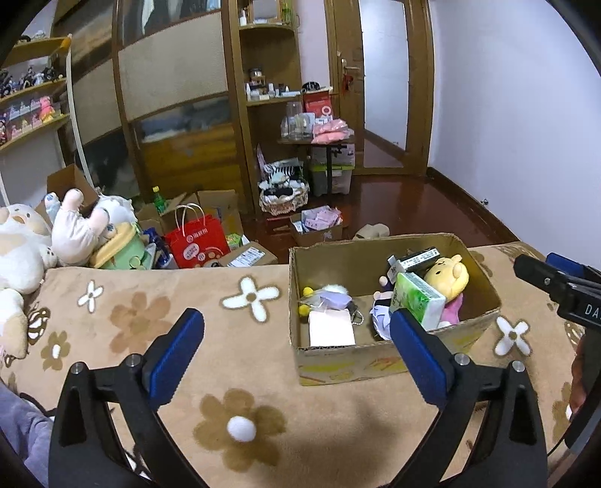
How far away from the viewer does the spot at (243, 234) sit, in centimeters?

124.3 cm

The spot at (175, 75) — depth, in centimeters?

81.9 cm

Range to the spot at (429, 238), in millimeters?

287 mm

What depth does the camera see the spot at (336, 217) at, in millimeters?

1122 mm

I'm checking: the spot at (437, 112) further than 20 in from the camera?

Yes

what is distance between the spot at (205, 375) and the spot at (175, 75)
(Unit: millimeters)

1281 mm

